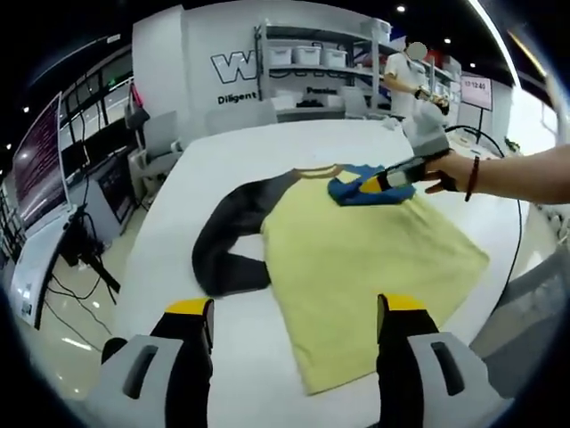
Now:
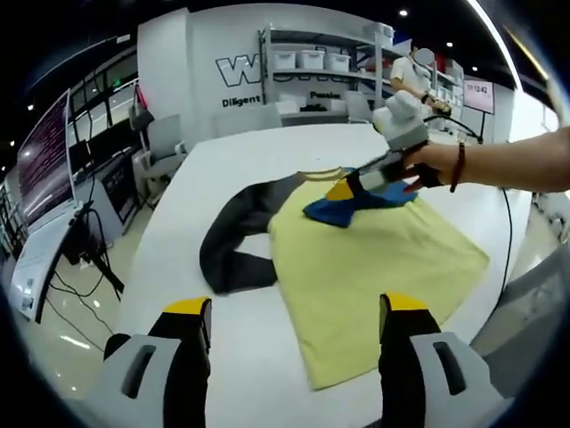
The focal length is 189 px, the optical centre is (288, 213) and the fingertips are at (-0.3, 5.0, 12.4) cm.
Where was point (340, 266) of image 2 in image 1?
[336, 267]
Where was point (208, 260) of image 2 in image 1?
[201, 262]
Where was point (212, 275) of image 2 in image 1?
[204, 277]
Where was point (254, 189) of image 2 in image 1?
[247, 188]
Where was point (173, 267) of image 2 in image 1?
[166, 268]
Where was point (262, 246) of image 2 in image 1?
[255, 248]
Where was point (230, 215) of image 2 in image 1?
[222, 215]
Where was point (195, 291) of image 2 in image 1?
[189, 293]
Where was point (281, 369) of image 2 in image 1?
[276, 373]
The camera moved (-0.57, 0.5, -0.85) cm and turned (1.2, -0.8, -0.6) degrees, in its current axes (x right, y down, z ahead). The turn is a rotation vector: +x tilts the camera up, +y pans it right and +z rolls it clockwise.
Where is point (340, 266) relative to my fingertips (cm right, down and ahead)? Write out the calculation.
Same point in image 1: (336, 267)
Lens distortion: small
With the camera's turn undone = (336, 267) rotated by (-1.2, 0.8, 0.6) degrees = (339, 272)
Disparity in y = 272 - 266 = 6 px, too small to triangulate
Estimated depth ≈ 24.6 cm
Right of the camera ≈ 7.1 cm
Down from the camera ≈ 7.1 cm
Offset = (right, down, depth) - fingertips = (7.1, 7.1, 24.6) - (-0.3, 5.0, 12.4) = (7.4, 2.1, 12.2) cm
Would the fingertips close on that exact spot? no
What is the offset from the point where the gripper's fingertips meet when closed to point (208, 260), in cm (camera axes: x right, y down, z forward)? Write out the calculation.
Same point in image 1: (201, 262)
Lens distortion: small
With the camera's turn undone = (201, 262) rotated by (-1.2, 0.8, 0.6) degrees = (203, 265)
Disparity in x = 203 - 208 = -5 px, too small to triangulate
Estimated depth ≈ 24.3 cm
Right of the camera ≈ -11.2 cm
Down from the camera ≈ 6.6 cm
Offset = (right, down, depth) - fingertips = (-11.2, 6.6, 24.3) - (-0.3, 5.0, 12.4) = (-10.9, 1.6, 11.9) cm
Would the fingertips close on that exact spot? no
